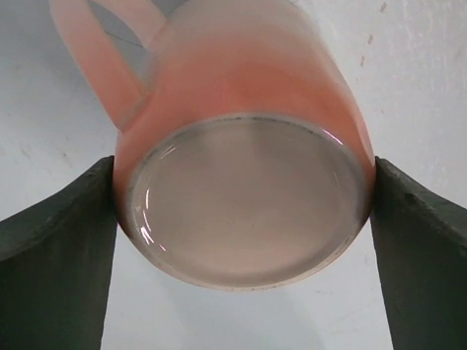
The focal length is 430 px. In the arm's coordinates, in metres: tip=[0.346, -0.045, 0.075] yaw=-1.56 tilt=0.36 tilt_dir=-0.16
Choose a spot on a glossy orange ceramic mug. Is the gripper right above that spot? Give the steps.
Glossy orange ceramic mug: at (246, 170)
Where the gripper would land: (252, 168)
Error right in the image: about -0.003 m
Error up in the image: about 0.020 m
Image right, in the arm's axes = (cos(yaw), sin(yaw)) = (cos(-1.56), sin(-1.56)) = (0.011, -1.000)
Image up, in the arm's axes = (-sin(yaw), cos(yaw)) = (1.000, 0.011)
Move = error right * image right + error up * image up = -0.003 * (0.011, -1.000) + 0.020 * (1.000, 0.011) = (0.020, 0.003) m
New position = tip + move = (0.346, -0.045) + (0.020, 0.003) = (0.366, -0.042) m
Distance to move = sqrt(0.020^2 + 0.003^2) = 0.02022 m
Lined up (within 0.02 m)? 0.02022 >= 0.02, so no
